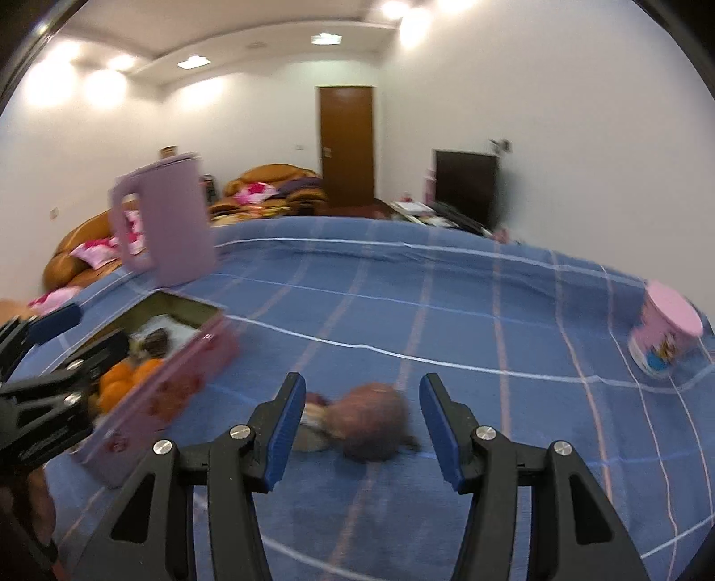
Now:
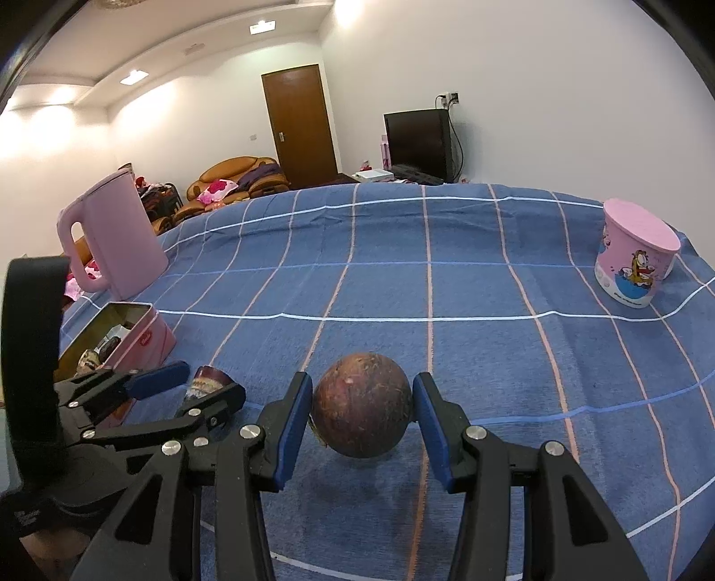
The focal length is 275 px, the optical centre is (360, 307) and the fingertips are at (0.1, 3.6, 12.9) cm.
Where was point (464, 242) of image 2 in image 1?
[527, 303]
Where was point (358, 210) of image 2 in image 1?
[434, 254]
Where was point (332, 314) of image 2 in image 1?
[414, 354]
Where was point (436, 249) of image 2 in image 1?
[504, 306]
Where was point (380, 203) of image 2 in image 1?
[456, 251]
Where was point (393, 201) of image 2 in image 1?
[468, 252]
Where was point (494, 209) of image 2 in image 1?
[556, 277]
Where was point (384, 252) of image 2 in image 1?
[456, 300]
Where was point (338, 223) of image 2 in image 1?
[412, 262]
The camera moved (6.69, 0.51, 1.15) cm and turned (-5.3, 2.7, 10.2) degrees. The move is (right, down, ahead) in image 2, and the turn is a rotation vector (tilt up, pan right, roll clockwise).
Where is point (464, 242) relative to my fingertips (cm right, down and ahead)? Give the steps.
In image 1: (527, 303)
Lens distortion: too large to triangulate
Depth ≈ 29.0 cm
Right of the camera ≈ 11.8 cm
Down from the camera ≈ -7.3 cm
Offset = (right, down, depth) − fingertips = (11.8, -7.3, 29.0) − (0.1, 3.6, 12.9) = (11.7, -10.9, 16.1) cm
If I closed now, would that point be between the fingertips? no
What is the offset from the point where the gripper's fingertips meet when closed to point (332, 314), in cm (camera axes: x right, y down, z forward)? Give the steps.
In image 1: (414, 354)
Lens distortion: small
Corrected for the turn = (414, 354) rotated by (5.3, -2.7, -10.2) degrees = (405, 319)
Parallax in x = 405 − 332 = 73 px
Pixels from centre = 405 − 360 = 45 px
Depth = (focal length × move right − pixels from centre × move ahead) / parallax = (275 × 6.69 − 45 × 1.15) / 73 = (1839.75 − 51.75) / 73 = 1788 / 73 = 24.5 cm
Right of the camera = (x − centre x) × depth / focal length = (332 − 360) × 24.5 / 275 = -2.5 cm
Down from the camera = (y − centre y) × depth / focal length = (314 − 307) × 24.5 / 275 = 0.6 cm
Offset = (right, down, depth) − fingertips = (-2.5, 0.6, 24.5) − (0.1, 3.6, 12.9) = (-2.6, -3.0, 11.6) cm
If I closed now, would that point be between the fingertips? no
